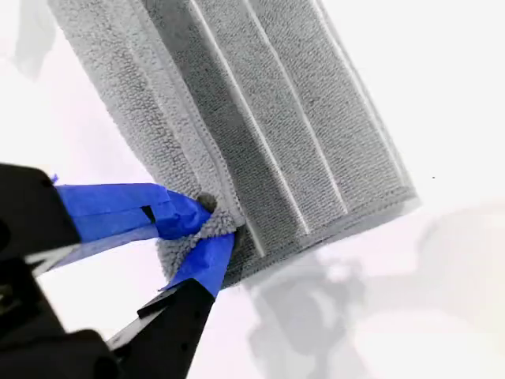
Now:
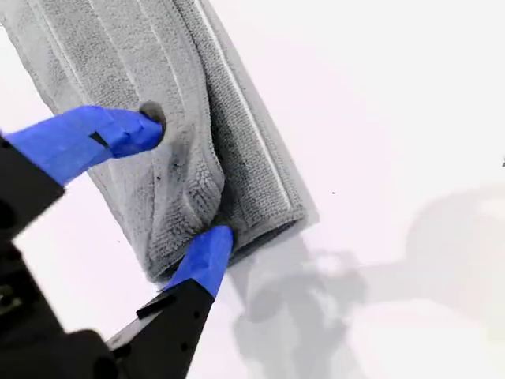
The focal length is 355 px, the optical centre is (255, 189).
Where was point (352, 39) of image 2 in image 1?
[452, 18]
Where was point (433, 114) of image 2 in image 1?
out of view
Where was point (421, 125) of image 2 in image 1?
out of view
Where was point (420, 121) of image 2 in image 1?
out of view
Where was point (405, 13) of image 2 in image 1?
out of view
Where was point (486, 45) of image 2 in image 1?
out of view
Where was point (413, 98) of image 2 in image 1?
out of view
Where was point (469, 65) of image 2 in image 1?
out of view
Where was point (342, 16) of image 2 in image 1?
out of view
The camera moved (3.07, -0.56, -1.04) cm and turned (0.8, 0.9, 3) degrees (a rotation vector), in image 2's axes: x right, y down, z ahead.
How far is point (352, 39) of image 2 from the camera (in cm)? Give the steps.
Same point in image 1: (452, 18)
Lens distortion: small
Without the rotation = (452, 18) rotated by (-0.8, -0.9, -3) degrees = (435, 16)
Shift in x = 435 - 352 = 83 px
Pixels from centre = 435 - 255 = 180 px
Depth = (focal length * move right - pixels from centre * move ahead) / shift = (355 * 3.07 - 180 * (-1.04)) / 83 = (1089.85 - (-187.2)) / 83 = 1277.05 / 83 = 15.4 cm
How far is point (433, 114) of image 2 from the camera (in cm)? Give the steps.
Same point in image 1: out of view, so can't triangulate
Depth: about 14.5 cm
